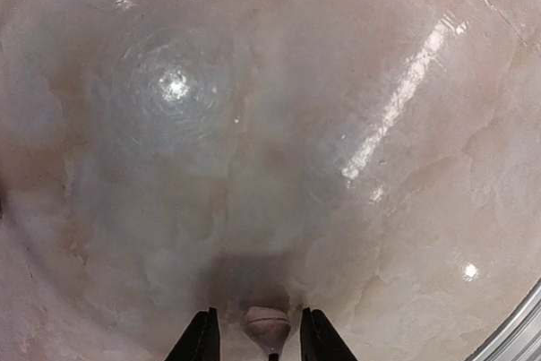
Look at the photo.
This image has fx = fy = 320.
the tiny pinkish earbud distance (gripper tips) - 0.004 metres
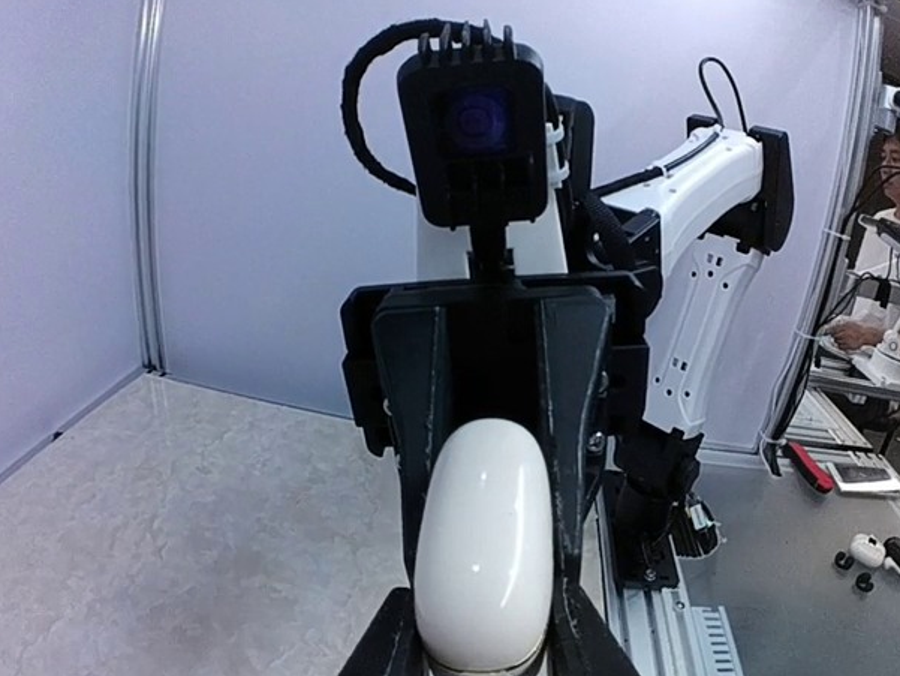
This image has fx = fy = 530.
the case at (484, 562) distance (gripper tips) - 0.029 metres
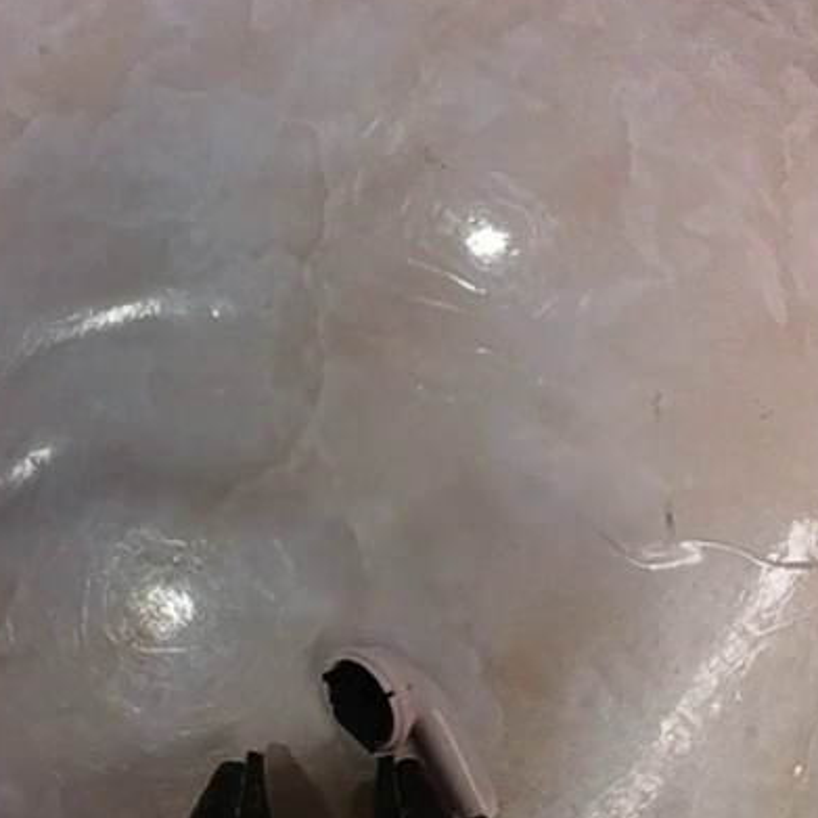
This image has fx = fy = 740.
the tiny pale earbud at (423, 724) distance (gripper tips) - 0.018 metres
